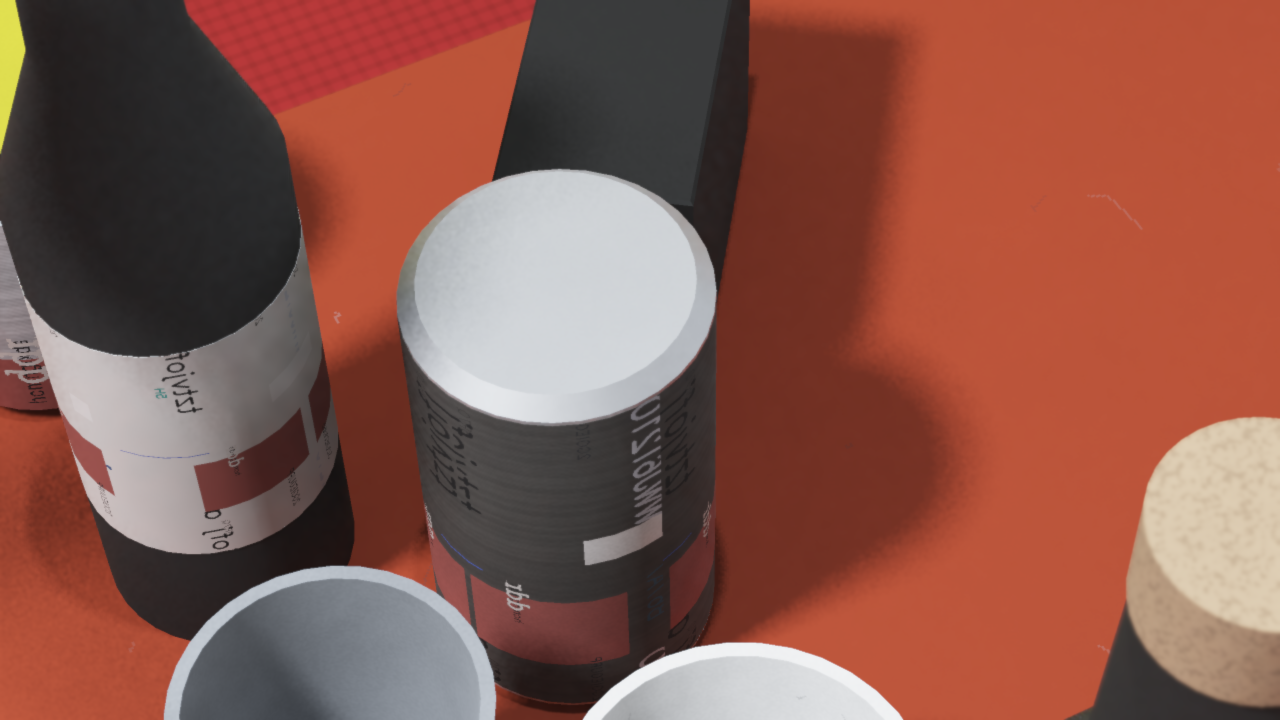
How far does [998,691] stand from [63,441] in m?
0.239

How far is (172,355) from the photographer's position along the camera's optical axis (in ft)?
1.908

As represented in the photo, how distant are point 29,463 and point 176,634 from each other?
0.065 metres

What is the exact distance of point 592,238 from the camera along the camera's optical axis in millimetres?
589

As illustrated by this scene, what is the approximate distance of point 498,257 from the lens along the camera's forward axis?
0.586 m

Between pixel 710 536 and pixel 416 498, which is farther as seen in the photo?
pixel 416 498

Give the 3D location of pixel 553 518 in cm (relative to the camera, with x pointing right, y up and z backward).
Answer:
(-1.8, -3.3, -59.4)

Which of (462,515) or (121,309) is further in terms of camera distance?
(462,515)

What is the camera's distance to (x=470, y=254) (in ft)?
1.925

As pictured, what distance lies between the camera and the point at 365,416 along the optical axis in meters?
0.712

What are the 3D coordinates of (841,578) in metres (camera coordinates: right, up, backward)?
(0.048, -0.052, -0.682)

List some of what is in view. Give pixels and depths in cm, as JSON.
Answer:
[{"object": "can", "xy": [565, 425], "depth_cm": 56.7}]

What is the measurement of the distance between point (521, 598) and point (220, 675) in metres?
0.076

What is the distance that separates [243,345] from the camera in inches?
23.20

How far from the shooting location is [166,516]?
24.80 inches

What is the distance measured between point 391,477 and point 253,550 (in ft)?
0.208

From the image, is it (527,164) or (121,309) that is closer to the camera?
(121,309)

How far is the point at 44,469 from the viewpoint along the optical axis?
705 millimetres
